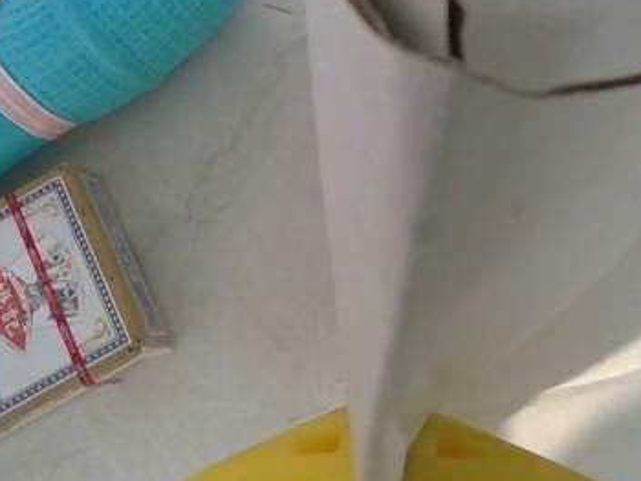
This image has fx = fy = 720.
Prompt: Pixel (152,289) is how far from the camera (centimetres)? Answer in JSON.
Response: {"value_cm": 21.6}

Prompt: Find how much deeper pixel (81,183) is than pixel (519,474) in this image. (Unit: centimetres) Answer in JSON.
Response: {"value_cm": 13.4}

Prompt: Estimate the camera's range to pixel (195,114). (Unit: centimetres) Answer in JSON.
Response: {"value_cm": 22.0}

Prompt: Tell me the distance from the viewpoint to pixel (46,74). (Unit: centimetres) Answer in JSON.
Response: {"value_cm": 19.0}

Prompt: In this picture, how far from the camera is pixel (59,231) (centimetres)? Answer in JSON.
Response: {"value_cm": 20.5}

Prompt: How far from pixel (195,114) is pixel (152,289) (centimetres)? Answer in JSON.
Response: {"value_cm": 5.4}

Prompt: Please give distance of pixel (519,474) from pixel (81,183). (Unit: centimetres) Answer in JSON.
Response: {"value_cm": 16.5}

